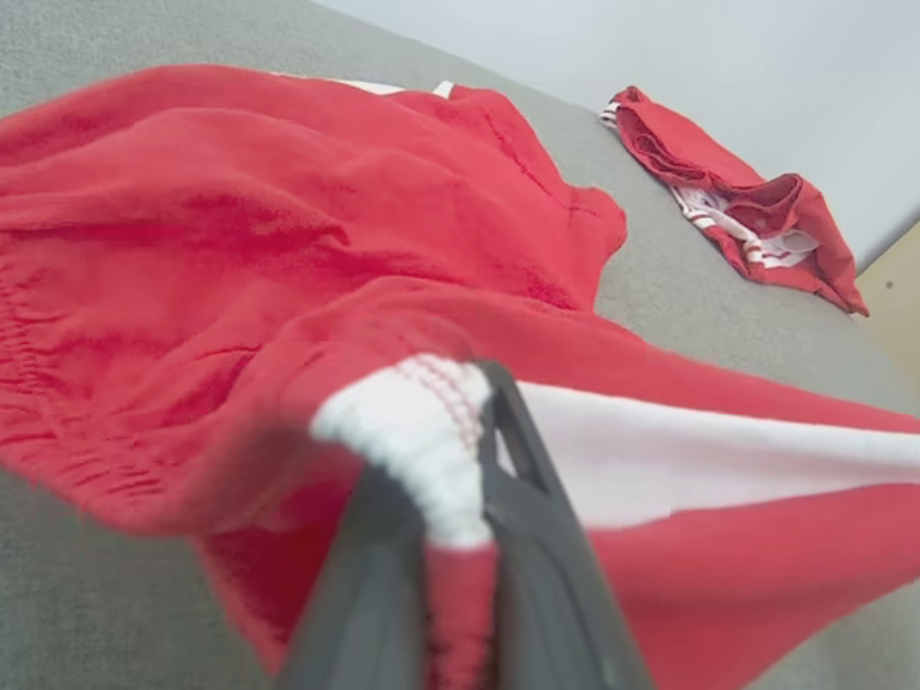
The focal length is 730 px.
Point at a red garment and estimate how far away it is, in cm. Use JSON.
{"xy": [762, 217], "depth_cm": 51.0}
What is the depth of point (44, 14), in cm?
27.3
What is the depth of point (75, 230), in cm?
18.0
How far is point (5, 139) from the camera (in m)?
0.195
